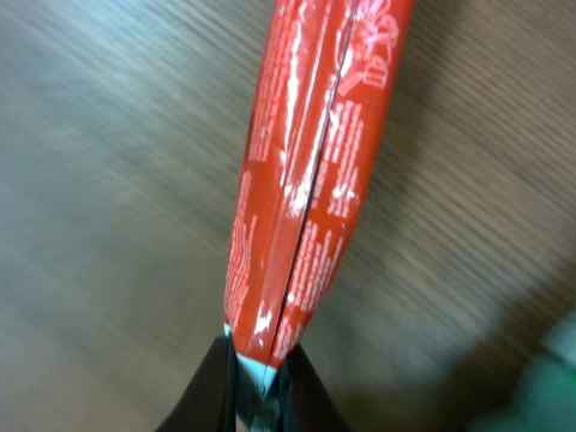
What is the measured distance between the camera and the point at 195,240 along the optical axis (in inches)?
4.67

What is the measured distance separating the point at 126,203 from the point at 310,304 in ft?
0.226

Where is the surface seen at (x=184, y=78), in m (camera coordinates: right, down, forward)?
(-0.031, -0.042, 0.115)

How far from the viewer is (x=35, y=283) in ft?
0.391

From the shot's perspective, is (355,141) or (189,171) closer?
(355,141)

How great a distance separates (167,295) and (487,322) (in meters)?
0.098

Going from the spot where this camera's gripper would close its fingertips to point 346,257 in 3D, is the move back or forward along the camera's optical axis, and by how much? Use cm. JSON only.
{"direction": "forward", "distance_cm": 2.5}

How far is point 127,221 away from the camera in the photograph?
0.118m

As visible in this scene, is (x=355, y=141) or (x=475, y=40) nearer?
(x=355, y=141)

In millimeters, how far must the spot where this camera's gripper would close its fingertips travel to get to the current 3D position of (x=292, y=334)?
18

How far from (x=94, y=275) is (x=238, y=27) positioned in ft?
0.291

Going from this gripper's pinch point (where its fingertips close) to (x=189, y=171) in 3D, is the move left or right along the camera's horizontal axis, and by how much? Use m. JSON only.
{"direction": "left", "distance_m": 0.023}

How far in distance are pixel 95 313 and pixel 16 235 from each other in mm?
36

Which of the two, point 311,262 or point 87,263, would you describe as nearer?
point 311,262

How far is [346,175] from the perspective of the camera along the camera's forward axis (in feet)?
0.262

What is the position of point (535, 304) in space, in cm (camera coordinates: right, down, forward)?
(7.4, 2.6, 12.1)

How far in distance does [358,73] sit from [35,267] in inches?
4.43

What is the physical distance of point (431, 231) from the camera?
120 mm

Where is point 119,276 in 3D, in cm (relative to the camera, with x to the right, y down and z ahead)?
(-5.3, 1.9, 11.9)

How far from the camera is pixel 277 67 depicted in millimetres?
80

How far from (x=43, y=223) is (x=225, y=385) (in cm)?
8.7

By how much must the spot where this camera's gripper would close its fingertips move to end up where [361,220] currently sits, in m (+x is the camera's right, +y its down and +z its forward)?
(0.029, -0.033, 0.024)

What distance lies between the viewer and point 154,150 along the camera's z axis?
11.7 centimetres

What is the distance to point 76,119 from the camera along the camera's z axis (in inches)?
4.56

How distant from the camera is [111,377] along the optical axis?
12.1cm
